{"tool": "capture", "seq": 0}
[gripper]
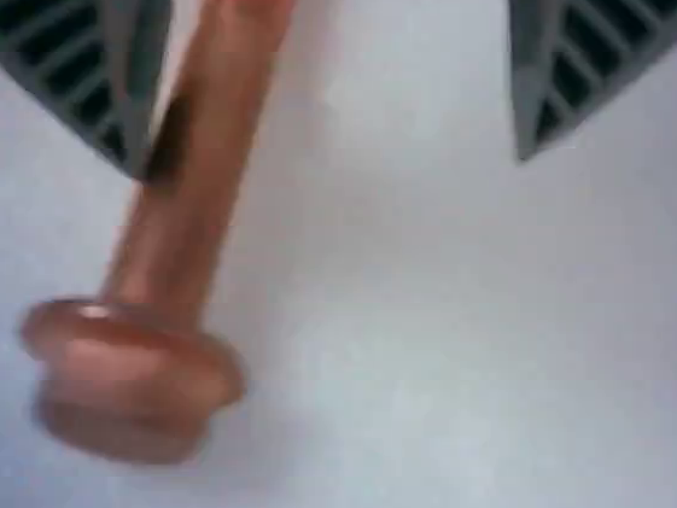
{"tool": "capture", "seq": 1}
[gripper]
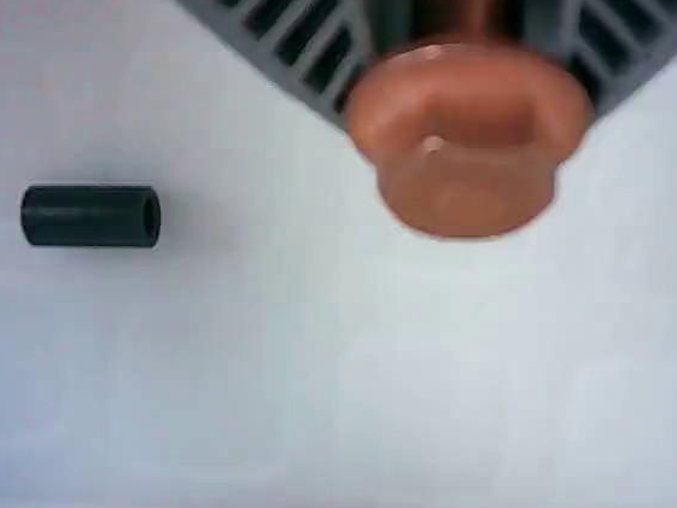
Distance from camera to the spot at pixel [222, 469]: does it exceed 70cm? no
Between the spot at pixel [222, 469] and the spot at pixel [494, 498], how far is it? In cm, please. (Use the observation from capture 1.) 15.9
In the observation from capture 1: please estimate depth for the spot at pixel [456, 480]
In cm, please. 32.1
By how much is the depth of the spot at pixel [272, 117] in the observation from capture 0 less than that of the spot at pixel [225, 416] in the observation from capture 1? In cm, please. 15.5
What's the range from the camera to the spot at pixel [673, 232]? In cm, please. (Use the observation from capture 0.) 17.0
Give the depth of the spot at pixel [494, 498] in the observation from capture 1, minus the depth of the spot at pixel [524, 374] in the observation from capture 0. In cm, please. 13.3
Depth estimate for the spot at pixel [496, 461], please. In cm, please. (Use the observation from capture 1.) 32.5
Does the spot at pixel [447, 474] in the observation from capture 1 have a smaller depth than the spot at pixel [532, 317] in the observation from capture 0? no
